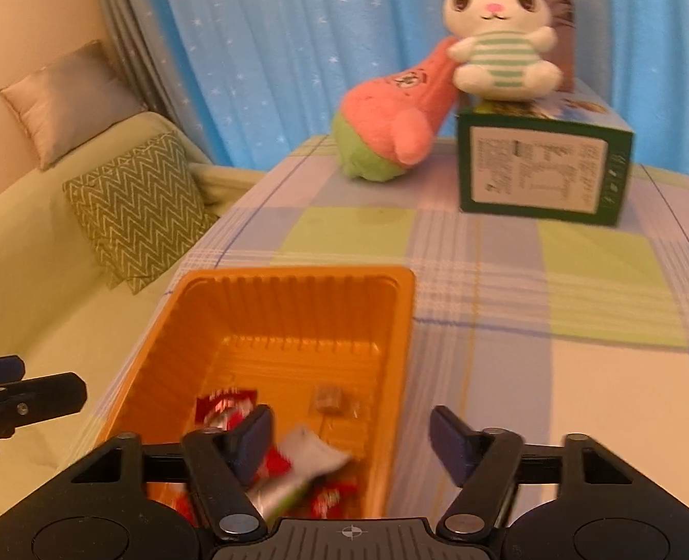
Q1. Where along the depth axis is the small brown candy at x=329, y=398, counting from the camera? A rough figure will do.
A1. about 28 centimetres

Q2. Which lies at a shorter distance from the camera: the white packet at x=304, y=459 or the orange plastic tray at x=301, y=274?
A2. the white packet

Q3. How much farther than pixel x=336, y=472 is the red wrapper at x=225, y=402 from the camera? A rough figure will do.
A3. about 5 centimetres

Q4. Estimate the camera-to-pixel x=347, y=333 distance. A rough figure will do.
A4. about 33 centimetres

